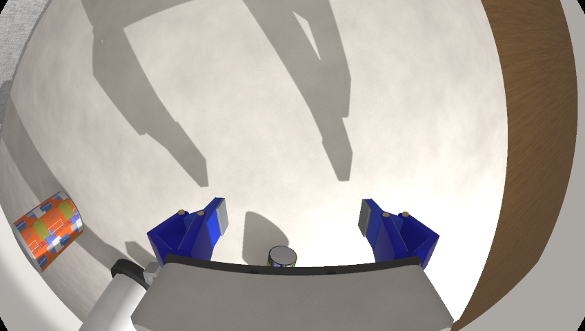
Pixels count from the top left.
Query: I want to know how far pixel [182, 5] is from the camera. [centimetres] Leave out the unit.
Result: 11.1
Query: I want to know how far pixel [312, 219] is from the camera. [centimetres] Leave out the unit.
Result: 17.4
Query: I want to know how far pixel [343, 25] is from the camera. [centimetres] Leave out the unit.
Result: 12.2
Query: I want to know how far pixel [342, 254] is from the camera. [centimetres] Leave out the unit.
Result: 19.0
Query: I want to know how far pixel [415, 131] is from the camera. [centimetres] Leave out the unit.
Result: 14.9
Query: I want to know how far pixel [179, 7] is from the camera. [centimetres] Leave out the unit.
Result: 11.1
Query: Camera distance of pixel [259, 220]? [centimetres] Leave out the unit.
Result: 17.3
